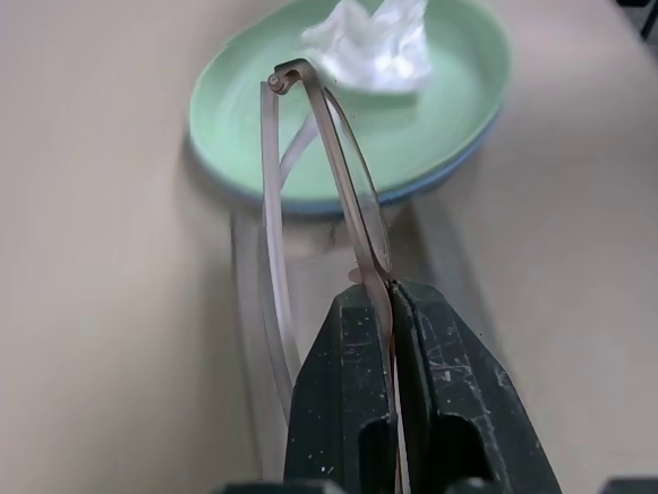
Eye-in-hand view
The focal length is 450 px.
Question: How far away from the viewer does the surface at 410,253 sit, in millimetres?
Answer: I'd say 192 mm.

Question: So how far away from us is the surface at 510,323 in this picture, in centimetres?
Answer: That's 17.2 cm.

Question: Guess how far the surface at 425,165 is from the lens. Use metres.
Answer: 0.203 m from the camera.

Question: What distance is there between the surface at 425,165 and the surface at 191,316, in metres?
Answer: roughly 0.130 m

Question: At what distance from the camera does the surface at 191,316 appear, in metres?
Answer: 0.213 m, roughly.

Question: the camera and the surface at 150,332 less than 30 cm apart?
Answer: yes

